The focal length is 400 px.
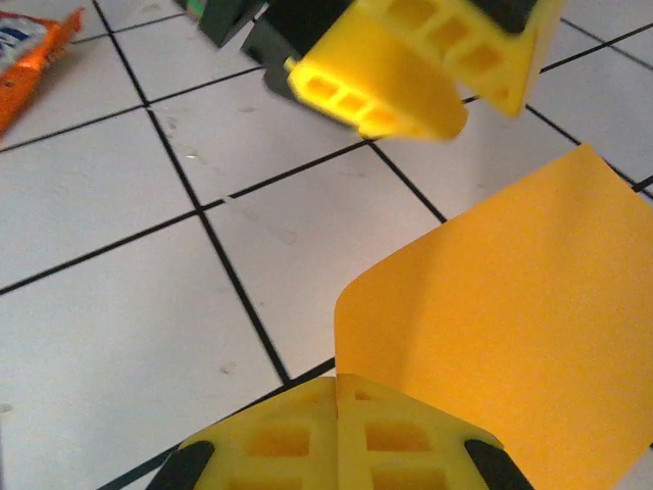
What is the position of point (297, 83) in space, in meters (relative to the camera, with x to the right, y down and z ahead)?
(-0.009, -0.053, 0.127)

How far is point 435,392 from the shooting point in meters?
0.145

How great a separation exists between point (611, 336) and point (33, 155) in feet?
0.982

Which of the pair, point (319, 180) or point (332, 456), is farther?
point (319, 180)

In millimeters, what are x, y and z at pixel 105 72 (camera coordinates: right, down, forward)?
(-150, -120, 272)

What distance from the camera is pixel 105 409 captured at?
0.147 m

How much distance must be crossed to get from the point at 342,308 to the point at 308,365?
2.6 centimetres

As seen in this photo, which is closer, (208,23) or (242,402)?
(208,23)

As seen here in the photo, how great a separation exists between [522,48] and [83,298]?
18.4 centimetres

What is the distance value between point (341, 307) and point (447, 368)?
4.6 cm

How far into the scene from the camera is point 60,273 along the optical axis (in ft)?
0.595

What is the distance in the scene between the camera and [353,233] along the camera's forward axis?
0.628ft

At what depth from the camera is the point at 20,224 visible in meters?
0.198

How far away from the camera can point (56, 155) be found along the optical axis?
22.5 centimetres

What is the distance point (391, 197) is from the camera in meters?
0.204

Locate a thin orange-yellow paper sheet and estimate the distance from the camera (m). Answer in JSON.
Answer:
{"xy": [510, 327], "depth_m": 0.159}

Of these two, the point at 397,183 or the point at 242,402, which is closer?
the point at 242,402

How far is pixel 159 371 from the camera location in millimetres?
155
